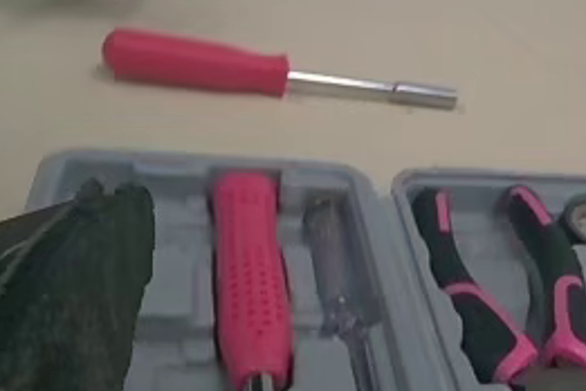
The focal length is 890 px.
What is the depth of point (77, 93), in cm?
40.0
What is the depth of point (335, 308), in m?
0.28
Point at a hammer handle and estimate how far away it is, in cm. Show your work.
Position in the image: (254, 315)
Endpoints: (217, 283), (286, 281)
Span in pixels = √((286 - 217)² + (283 - 281)²) = 69 px
Real span ≈ 2.2 cm
Distance = focal length × real span / span in pixels = 890 × 2.2 / 69 = 28.4 cm
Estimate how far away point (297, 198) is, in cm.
33.0
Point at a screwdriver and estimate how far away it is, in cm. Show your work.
Position in the image: (140, 57)
Endpoints: (105, 51), (456, 101)
Span in pixels = √((456 - 105)² + (101 - 51)²) = 355 px
Real span ≈ 17.3 cm
Distance = focal length × real span / span in pixels = 890 × 17.3 / 355 = 43.4 cm
